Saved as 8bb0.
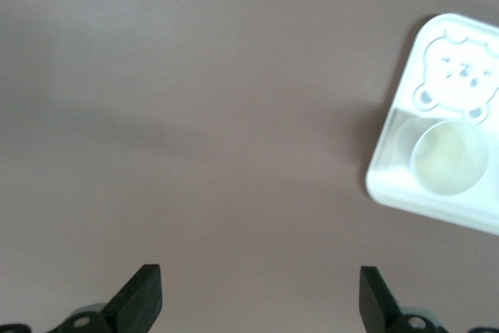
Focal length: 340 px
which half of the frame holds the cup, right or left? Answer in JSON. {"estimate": "right"}
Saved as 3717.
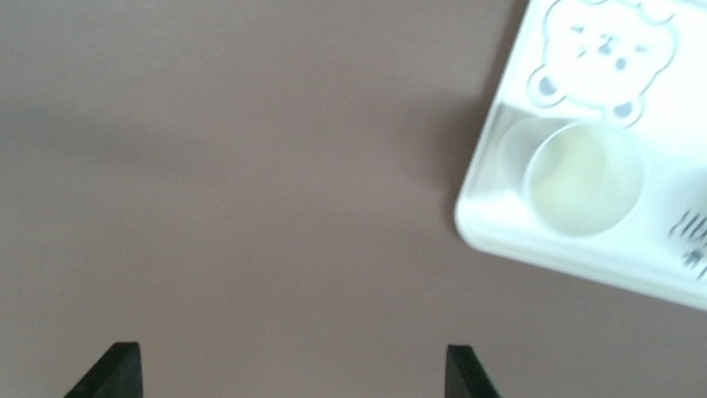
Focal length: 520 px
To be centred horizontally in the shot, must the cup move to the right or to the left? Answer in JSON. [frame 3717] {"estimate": "left"}
